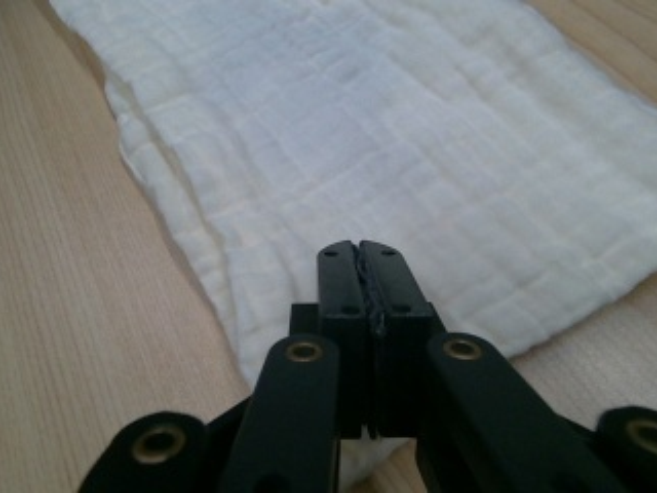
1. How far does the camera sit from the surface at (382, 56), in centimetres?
16.8
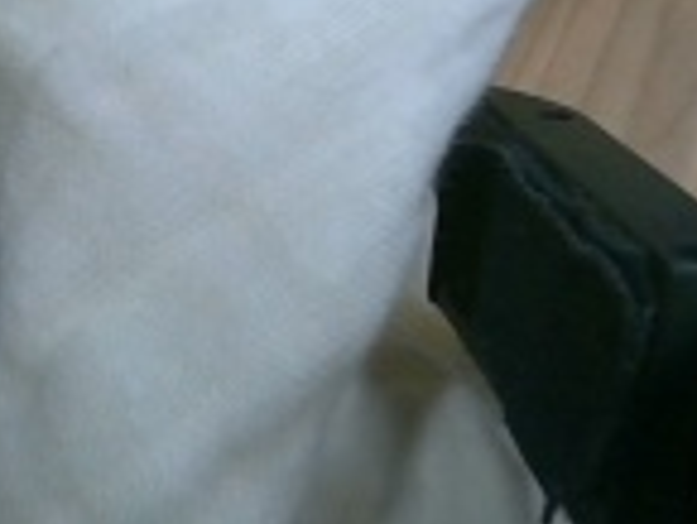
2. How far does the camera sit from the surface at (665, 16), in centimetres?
16.4
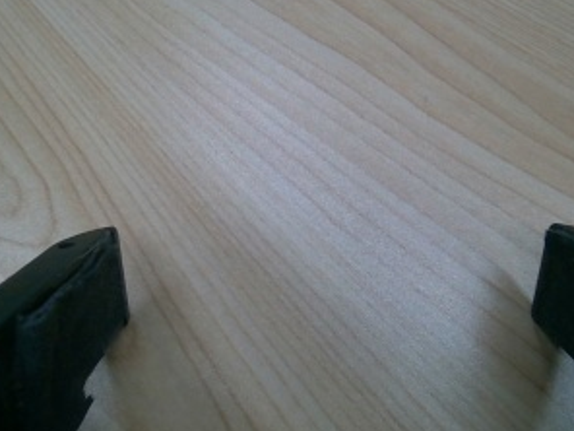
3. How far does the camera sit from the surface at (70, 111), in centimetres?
12.3
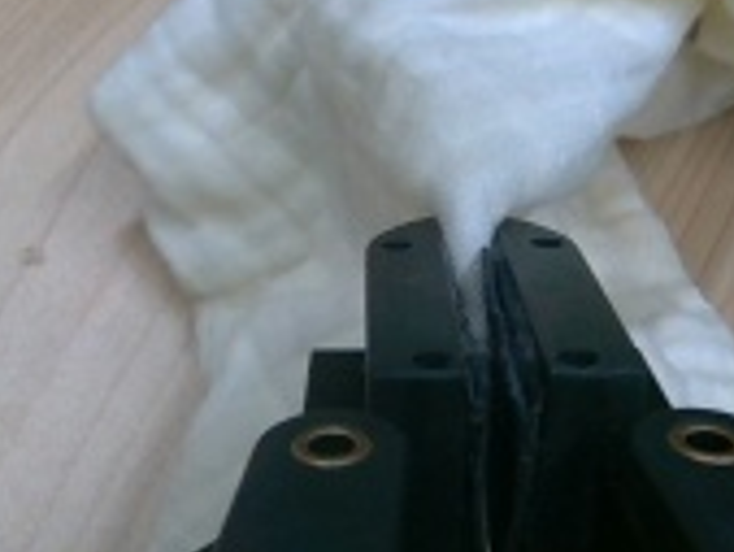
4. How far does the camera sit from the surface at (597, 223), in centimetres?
16.4
